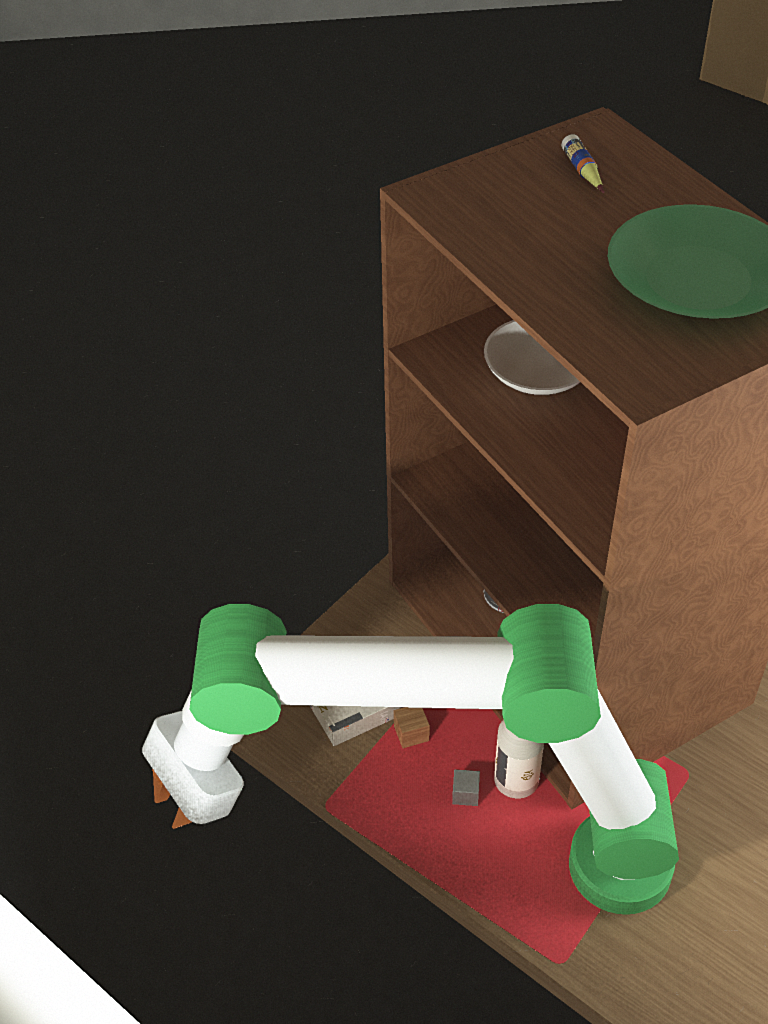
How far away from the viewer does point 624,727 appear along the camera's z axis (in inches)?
53.96

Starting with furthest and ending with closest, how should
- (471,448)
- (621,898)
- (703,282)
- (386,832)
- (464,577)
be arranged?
(464,577) → (471,448) → (386,832) → (621,898) → (703,282)

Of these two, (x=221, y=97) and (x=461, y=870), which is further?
(x=221, y=97)

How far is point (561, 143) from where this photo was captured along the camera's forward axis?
1.280 meters

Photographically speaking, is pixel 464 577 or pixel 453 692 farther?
pixel 464 577

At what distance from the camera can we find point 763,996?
1296 mm

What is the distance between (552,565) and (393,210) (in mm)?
418

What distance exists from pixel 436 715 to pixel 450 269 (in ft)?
1.688

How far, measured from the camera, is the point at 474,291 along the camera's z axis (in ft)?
4.538

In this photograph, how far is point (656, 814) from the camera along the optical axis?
4.189ft

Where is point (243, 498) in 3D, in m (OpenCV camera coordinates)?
(-0.287, -0.028, 2.691)

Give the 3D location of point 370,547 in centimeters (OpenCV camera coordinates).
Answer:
(-2.7, 7.0, 259.5)

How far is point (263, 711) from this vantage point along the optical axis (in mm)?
1180

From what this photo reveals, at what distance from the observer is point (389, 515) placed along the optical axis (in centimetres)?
156.3

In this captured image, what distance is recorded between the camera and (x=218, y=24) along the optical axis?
4.022 metres

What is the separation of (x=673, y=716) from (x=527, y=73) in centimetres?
281.3

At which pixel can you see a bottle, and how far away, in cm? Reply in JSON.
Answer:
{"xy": [517, 764], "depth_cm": 139.8}

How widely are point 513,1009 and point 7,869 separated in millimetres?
838

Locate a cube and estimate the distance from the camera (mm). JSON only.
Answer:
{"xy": [466, 787], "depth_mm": 1427}
